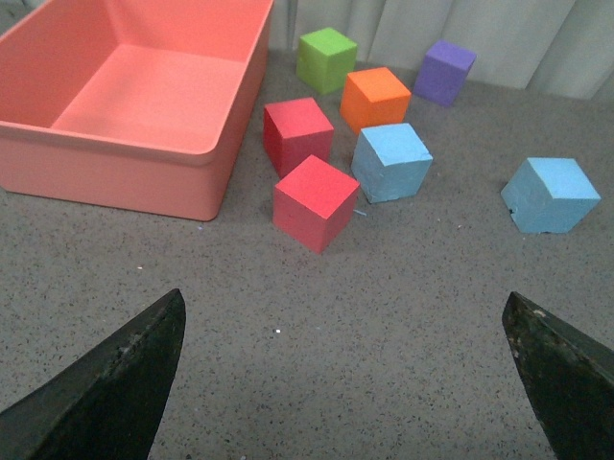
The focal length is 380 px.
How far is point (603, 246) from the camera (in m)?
0.435
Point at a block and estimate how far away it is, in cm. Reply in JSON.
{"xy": [549, 195], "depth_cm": 39.0}
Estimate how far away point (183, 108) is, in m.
0.499
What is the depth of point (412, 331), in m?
0.344
